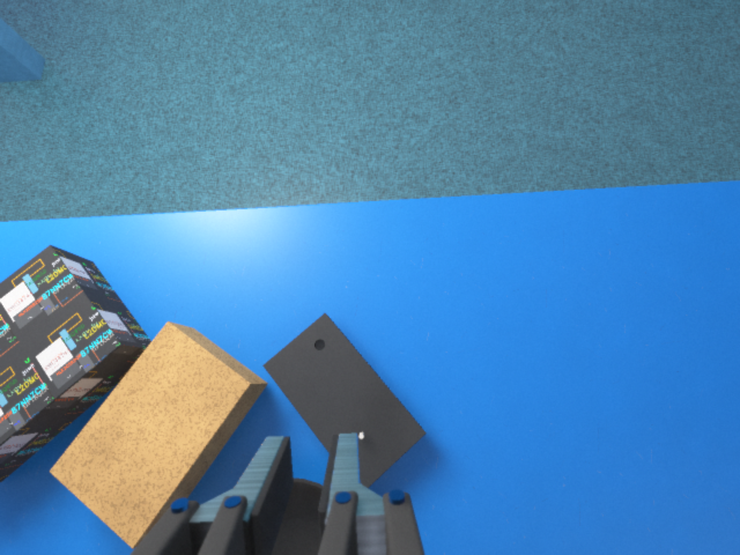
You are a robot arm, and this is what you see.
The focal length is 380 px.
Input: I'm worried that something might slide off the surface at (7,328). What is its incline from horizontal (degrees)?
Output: 0
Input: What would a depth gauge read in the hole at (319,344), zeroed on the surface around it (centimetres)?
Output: 0.6
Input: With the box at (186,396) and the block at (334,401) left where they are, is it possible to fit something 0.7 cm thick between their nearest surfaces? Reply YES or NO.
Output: YES
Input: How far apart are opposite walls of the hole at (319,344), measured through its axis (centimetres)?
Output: 1.2
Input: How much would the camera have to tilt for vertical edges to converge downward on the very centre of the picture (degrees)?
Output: 15
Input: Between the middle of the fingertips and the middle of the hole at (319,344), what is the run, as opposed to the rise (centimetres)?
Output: 8.2
